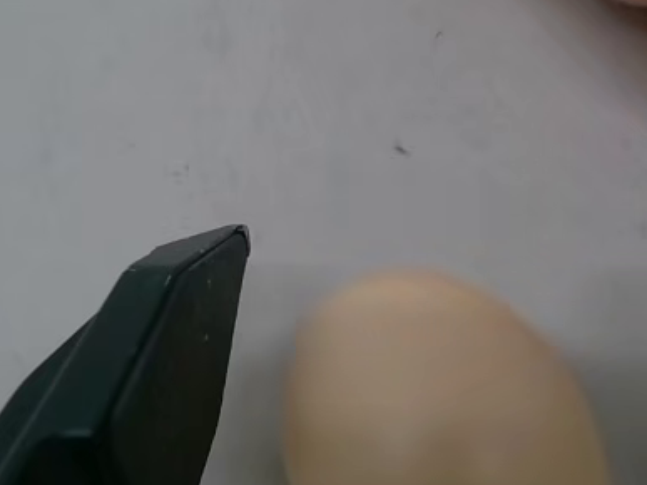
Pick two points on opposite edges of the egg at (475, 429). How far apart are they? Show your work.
Real span ≈ 4.4 cm
Edge pixels: (281, 433), (595, 428)
Span in the image = √((595 - 281)² + (433 - 428)²) = 314 px
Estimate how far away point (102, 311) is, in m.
0.069
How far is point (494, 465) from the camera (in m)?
0.082
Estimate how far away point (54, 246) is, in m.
0.115
